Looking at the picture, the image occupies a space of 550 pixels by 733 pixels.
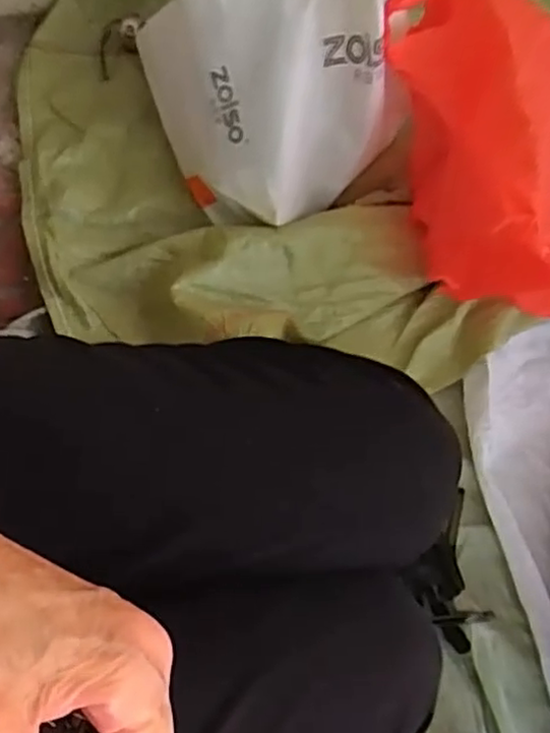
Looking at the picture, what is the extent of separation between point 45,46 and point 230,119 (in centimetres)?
28.1

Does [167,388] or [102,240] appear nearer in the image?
[167,388]

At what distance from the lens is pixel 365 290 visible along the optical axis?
0.818 meters

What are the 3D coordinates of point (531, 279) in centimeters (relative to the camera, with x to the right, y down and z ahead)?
(23.7, -7.5, 71.4)

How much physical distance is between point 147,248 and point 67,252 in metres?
0.089

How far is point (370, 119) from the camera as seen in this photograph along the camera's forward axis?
2.645 ft

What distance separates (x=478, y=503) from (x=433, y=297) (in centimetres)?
23.5

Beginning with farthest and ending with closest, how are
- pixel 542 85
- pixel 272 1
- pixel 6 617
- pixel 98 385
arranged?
pixel 542 85, pixel 272 1, pixel 98 385, pixel 6 617

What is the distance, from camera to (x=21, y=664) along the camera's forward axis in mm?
159

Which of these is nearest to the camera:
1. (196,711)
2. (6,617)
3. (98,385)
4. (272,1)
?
(6,617)

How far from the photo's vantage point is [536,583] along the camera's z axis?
2.330 feet

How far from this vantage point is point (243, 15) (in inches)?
28.86

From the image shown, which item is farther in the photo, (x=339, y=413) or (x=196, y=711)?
(x=339, y=413)

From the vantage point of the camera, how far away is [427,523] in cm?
30.7

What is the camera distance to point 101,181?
0.827 metres

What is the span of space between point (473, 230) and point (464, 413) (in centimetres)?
19.3

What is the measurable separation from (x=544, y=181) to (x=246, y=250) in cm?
31.1

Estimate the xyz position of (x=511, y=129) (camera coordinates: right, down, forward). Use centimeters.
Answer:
(21.4, -21.3, 72.4)

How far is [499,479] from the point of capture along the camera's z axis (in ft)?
2.495

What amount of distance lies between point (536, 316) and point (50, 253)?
1.815 ft

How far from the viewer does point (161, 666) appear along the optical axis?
182 mm

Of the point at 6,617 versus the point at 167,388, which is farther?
the point at 167,388

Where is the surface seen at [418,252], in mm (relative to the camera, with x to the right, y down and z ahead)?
(156, -122, 841)
